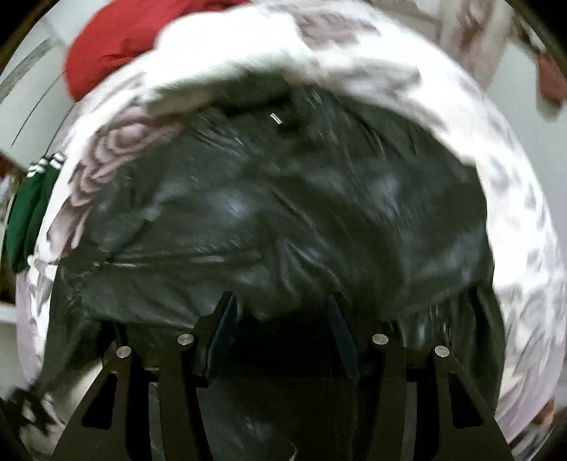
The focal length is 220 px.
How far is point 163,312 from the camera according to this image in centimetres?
15.5

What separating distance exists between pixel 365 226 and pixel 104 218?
28.7 centimetres

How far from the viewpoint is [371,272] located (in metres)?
0.161

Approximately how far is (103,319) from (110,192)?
16.3cm

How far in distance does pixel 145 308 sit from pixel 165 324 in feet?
0.083

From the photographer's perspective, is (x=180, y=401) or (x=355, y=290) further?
(x=355, y=290)

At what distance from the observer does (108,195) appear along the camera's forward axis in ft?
0.717

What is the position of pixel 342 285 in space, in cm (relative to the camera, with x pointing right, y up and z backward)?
(4.6, -3.4, -15.9)

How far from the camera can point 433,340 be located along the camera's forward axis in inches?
5.43

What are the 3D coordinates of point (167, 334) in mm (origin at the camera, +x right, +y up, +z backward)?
(-93, -77, -150)

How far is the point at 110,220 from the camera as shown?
19.9 centimetres

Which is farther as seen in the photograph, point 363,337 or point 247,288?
point 247,288

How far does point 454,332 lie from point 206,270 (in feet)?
0.733

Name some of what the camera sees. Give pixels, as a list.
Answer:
- green garment (25, 220)
- black leather-like jacket (283, 212)
- red garment (117, 49)

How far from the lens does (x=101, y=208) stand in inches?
8.29

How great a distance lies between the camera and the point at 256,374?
0.453 ft

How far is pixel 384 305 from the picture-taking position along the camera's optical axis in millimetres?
152

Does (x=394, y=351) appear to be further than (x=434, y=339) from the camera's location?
No
